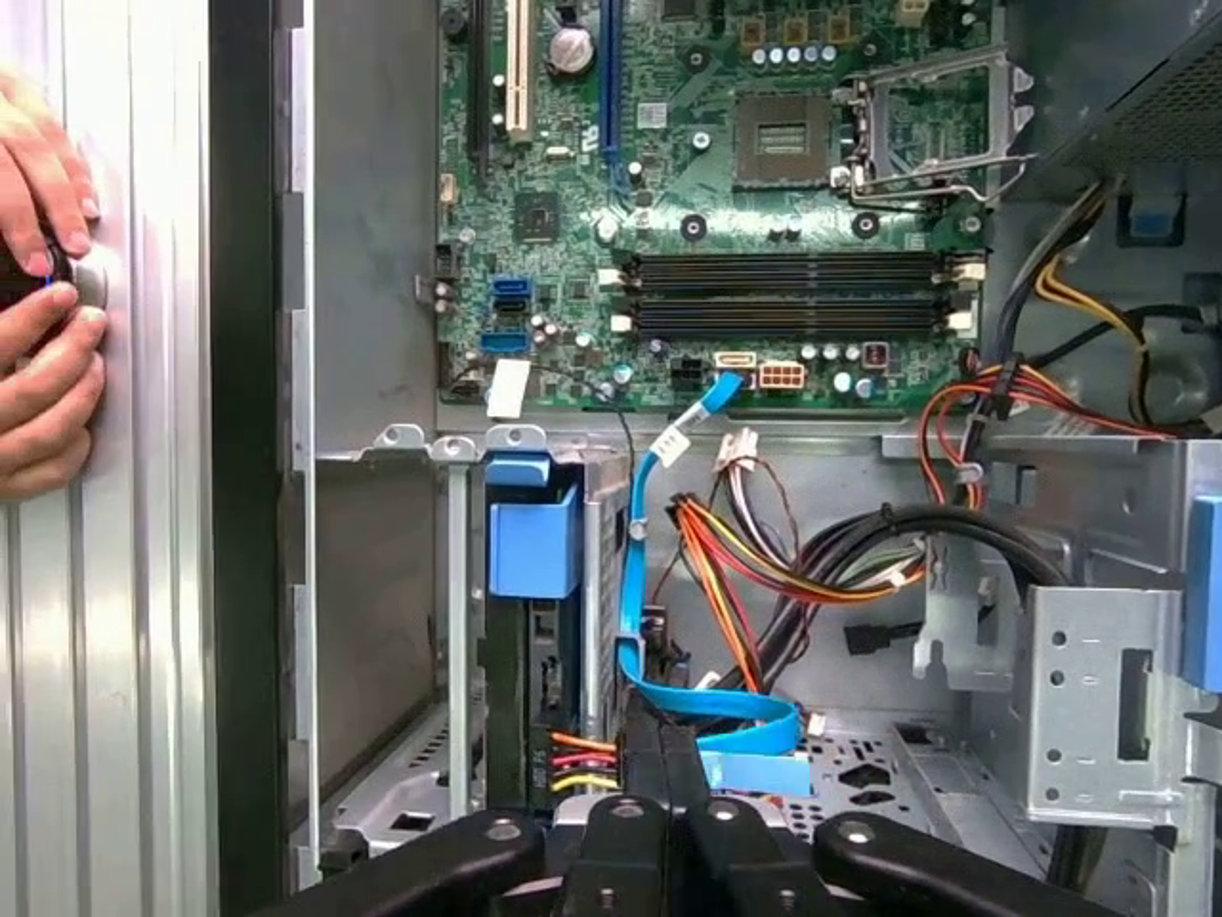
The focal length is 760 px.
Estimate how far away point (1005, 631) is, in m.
0.288
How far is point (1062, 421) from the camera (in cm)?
28.9
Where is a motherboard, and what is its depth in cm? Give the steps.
Position in the image: (694, 190)
Endpoints: (440, 198), (987, 208)
Apparent size = √((987 − 440)² + (208 − 198)²) = 547 px
Physical size ≈ 24.4 cm
Depth = focal length × physical size / apparent size = 760 × 24.4 / 547 = 33.9 cm
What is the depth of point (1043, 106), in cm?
28.5
